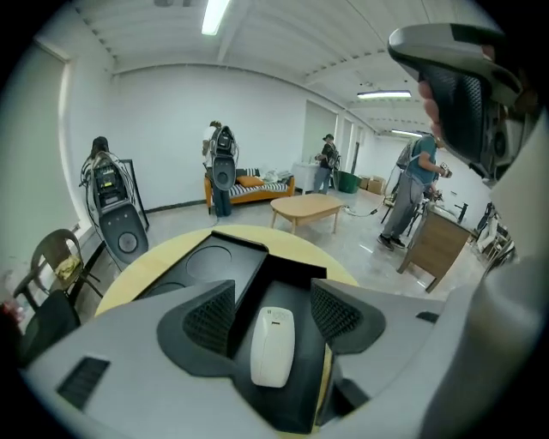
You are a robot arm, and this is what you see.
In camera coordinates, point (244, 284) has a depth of 18 cm.
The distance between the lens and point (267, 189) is 255 cm.
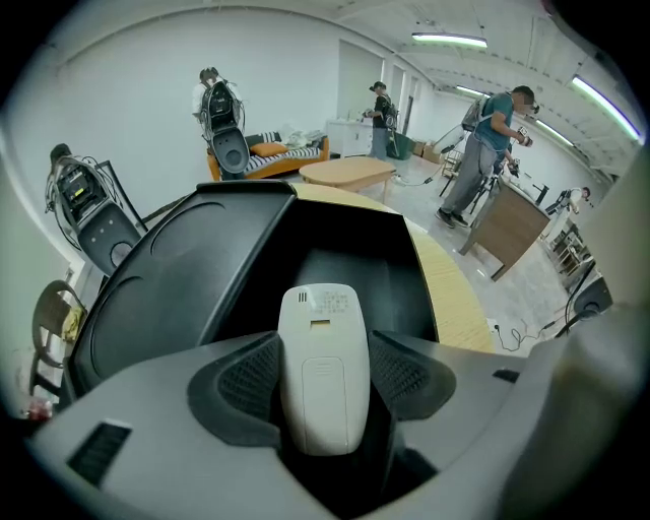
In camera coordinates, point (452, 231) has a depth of 157 cm.
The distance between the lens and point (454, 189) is 143 cm.
